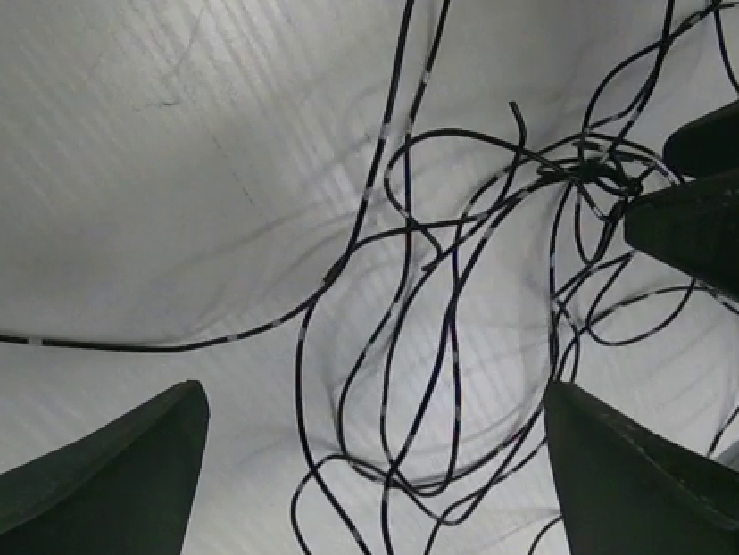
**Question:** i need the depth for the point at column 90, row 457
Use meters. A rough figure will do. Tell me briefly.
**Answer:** 0.10m from the camera.

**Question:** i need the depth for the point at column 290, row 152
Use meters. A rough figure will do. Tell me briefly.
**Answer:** 0.17m from the camera.

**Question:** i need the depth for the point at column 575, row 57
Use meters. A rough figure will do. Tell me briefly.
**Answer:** 0.19m from the camera.

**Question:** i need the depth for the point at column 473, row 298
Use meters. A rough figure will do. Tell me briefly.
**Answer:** 0.21m from the camera.

